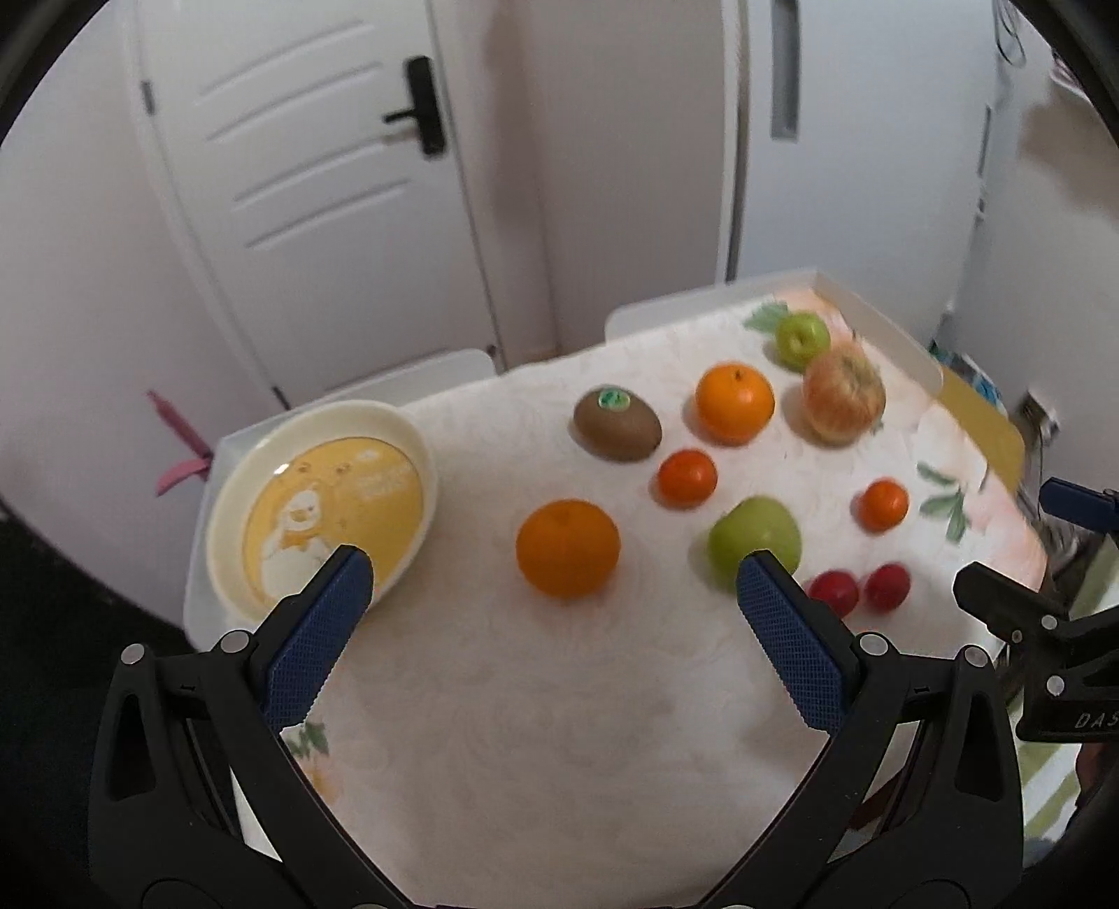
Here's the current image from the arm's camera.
<question>Suppose you trimmed away the right half of the picture. Would most of the apple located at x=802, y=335 remain? Format: JSON</question>
<answer>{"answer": "no"}</answer>
<question>Sharing only one half of the picture, right or left, which half would mostly show the apple? Format: JSON</question>
<answer>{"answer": "right"}</answer>
<question>If pixels are streamed from the bottom row upward, does the apple arrive before the large orange located at x=568, y=544? Format: JSON</question>
<answer>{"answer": "no"}</answer>
<question>Pulled directly away from the camera, would the red fruit located at x=837, y=588 lead the way ahead of the apple? Format: JSON</question>
<answer>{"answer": "no"}</answer>
<question>Suppose the apple and the large orange located at x=568, y=544 traded spots. Would the apple then be nearer the camera than the large orange located at x=568, y=544? Format: JSON</question>
<answer>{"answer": "yes"}</answer>
